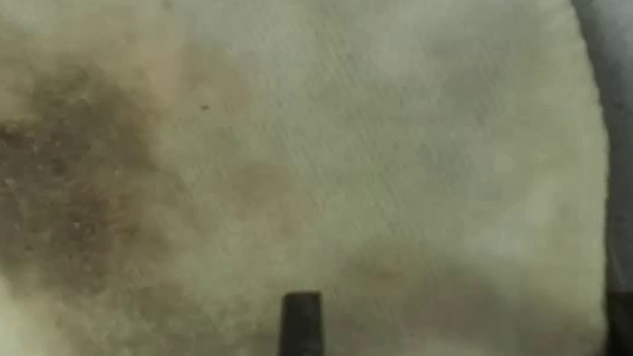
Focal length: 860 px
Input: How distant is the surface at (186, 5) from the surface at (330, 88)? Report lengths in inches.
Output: 1.5
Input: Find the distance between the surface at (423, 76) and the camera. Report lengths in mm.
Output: 192
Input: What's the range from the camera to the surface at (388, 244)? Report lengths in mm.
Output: 205
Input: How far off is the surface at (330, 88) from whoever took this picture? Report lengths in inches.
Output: 7.7
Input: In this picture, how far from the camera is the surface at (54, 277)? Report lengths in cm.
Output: 22.3
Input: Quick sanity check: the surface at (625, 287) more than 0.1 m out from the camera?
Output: yes
